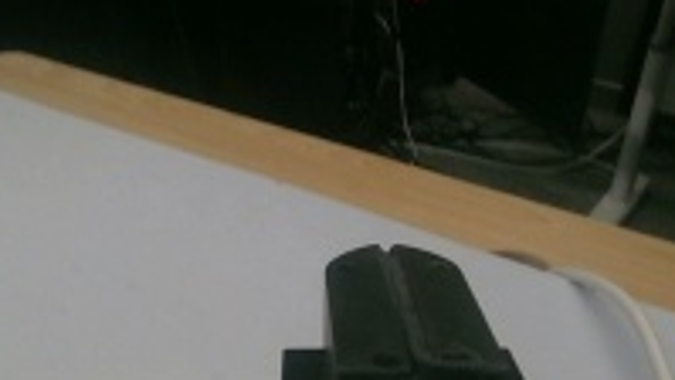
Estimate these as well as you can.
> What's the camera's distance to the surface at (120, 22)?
1.58 metres.
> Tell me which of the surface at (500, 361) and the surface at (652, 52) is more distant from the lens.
The surface at (652, 52).
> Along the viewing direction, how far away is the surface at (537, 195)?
1.79 metres.
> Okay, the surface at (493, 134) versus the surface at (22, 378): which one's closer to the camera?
The surface at (22, 378).
